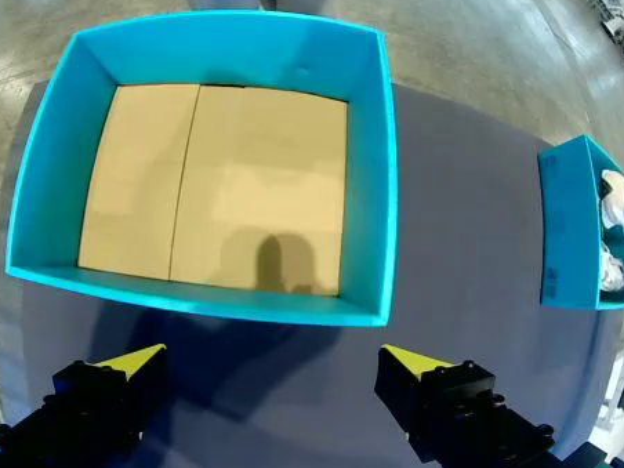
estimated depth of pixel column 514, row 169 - 0.440 meters
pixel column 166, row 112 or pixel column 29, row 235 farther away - Pixel column 166, row 112
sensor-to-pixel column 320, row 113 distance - 0.378 meters
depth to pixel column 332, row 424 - 0.341 meters
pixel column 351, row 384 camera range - 0.351 meters
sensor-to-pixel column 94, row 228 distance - 0.312 meters
